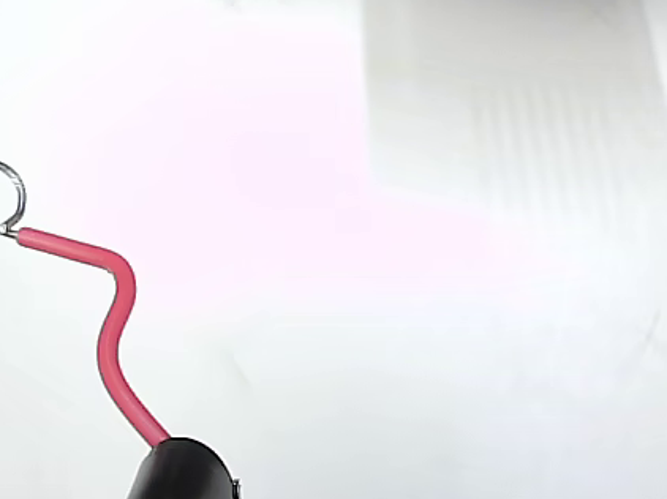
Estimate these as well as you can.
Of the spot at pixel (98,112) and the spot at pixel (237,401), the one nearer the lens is the spot at pixel (237,401).
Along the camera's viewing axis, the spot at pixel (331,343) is 282 millimetres out.
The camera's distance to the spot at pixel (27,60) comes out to 329 millimetres.
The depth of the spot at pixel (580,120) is 311 millimetres.
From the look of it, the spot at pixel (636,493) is 259 millimetres from the camera.
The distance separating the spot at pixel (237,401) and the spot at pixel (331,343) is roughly 29 millimetres.
